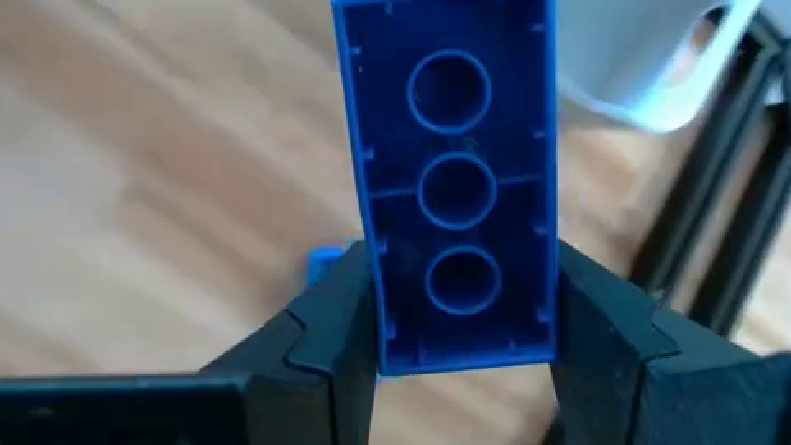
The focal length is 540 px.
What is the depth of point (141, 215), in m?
0.24
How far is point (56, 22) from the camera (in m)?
0.23
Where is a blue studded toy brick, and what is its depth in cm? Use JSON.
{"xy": [445, 41], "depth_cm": 8.2}
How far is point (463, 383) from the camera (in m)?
0.29
